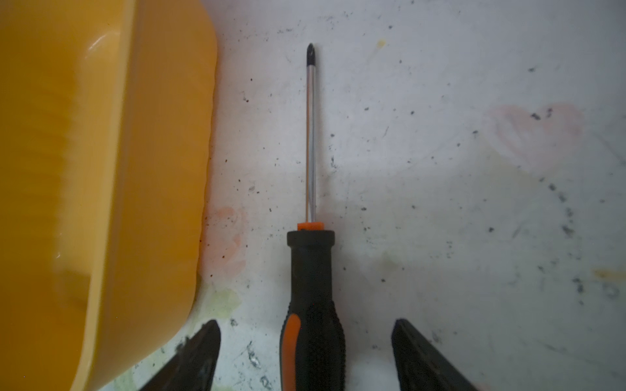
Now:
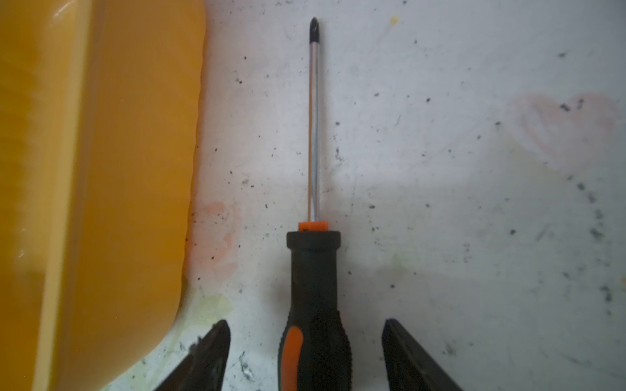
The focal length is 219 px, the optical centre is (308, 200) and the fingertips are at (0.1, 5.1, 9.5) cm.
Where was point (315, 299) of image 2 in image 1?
[311, 291]
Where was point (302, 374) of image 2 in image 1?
[300, 355]
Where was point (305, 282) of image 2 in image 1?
[303, 276]
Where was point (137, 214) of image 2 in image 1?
[160, 216]
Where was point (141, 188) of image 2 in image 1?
[164, 194]
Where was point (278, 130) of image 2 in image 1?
[281, 142]
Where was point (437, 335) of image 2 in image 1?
[424, 325]
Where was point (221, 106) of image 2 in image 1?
[230, 122]
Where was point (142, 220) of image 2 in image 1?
[164, 222]
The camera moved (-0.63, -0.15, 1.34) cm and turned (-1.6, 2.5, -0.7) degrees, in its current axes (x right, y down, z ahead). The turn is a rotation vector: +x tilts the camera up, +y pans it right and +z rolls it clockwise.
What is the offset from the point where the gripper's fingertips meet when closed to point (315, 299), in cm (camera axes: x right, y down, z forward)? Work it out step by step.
In image 1: (311, 291)
Lens distortion: small
Corrected for the turn = (311, 291) rotated by (1.6, -2.5, 0.7) degrees = (300, 284)
Disparity in x = 300 - 315 = -15 px
Pixels from centre = 300 - 308 = -8 px
Depth = (focal length * move right - pixels from centre * move ahead) / disparity = (219 * (-0.63) - (-8) * 1.34) / (-15) = (-137.97 - (-10.72)) / (-15) = -127.25 / (-15) = 8.5 cm
Right of the camera ~ 0.3 cm
Down from the camera ~ 3.5 cm
From the fingertips = (right, down, depth) - fingertips = (0.3, 3.5, 8.5) - (0.1, 5.1, 9.5) = (0.2, -1.6, -1.0) cm
If I closed now, would that point be between the fingertips? no
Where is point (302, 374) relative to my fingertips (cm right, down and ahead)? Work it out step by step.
In image 1: (300, 355)
Lens distortion: small
Corrected for the turn = (300, 355) rotated by (1.6, -2.5, 0.7) degrees = (289, 346)
Disparity in y = 346 - 374 = -28 px
Pixels from centre = 346 - 200 = 146 px
Depth = (focal length * move down - pixels from centre * move ahead) / disparity = (219 * (-0.15) - 146 * 1.34) / (-28) = (-32.85 - 195.64) / (-28) = -228.49 / (-28) = 8.2 cm
Right of the camera ~ -0.2 cm
Down from the camera ~ 6.1 cm
From the fingertips = (right, down, depth) - fingertips = (-0.2, 6.1, 8.2) - (0.1, 5.1, 9.5) = (-0.3, 1.0, -1.3) cm
If I closed now, would that point be between the fingertips? yes
